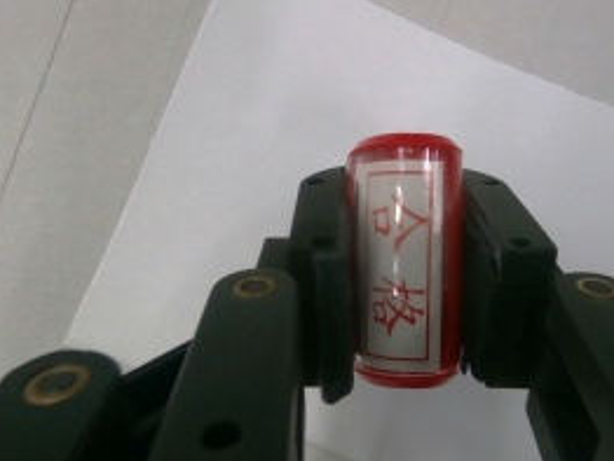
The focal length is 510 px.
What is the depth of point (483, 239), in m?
0.09
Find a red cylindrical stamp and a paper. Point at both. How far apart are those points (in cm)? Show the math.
Red cylindrical stamp: pixel (401, 164), depth: about 9.5 cm
Paper: pixel (312, 73), depth: about 12.7 cm
Offset in the image plane: about 3.5 cm
Depth offset = 12.7 - 9.5 = 3.2 cm
Total distance = sqrt(offset in the image plane^2 + depth offset^2) = sqrt(3.5^2 + 3.2^2) = 4.7 cm
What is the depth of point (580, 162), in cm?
12.7
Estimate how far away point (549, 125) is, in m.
0.13
